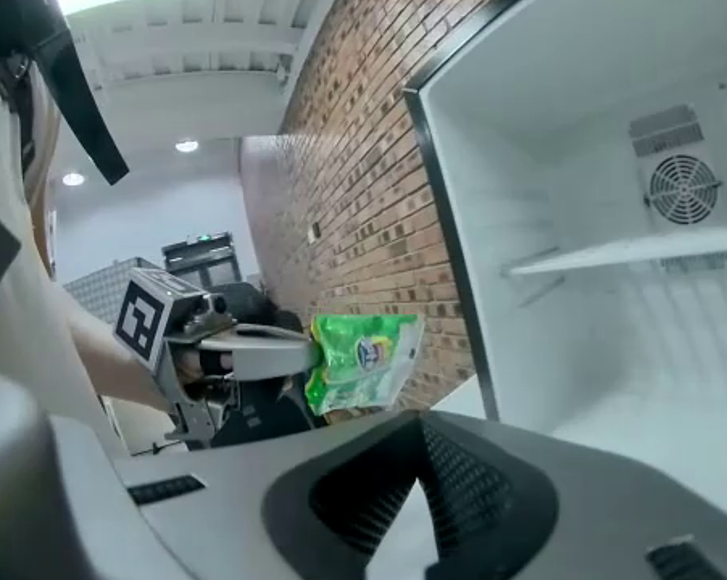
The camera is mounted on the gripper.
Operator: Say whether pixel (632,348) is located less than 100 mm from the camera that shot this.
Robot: no
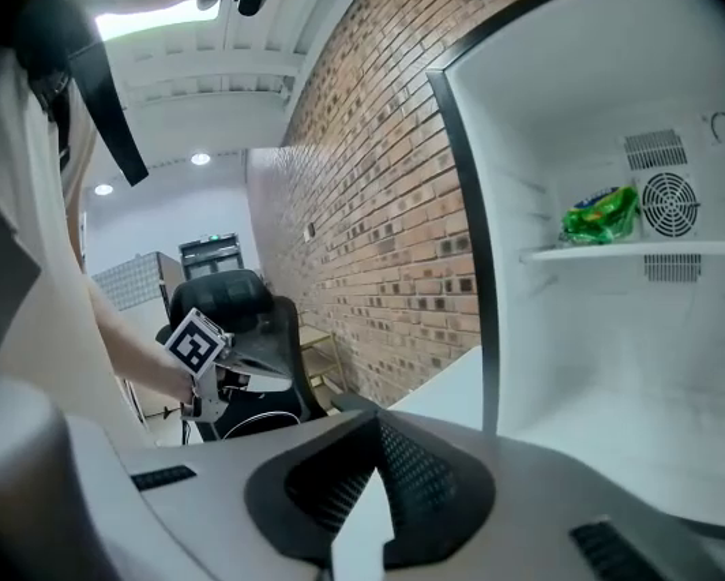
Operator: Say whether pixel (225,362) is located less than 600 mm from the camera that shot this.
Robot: yes
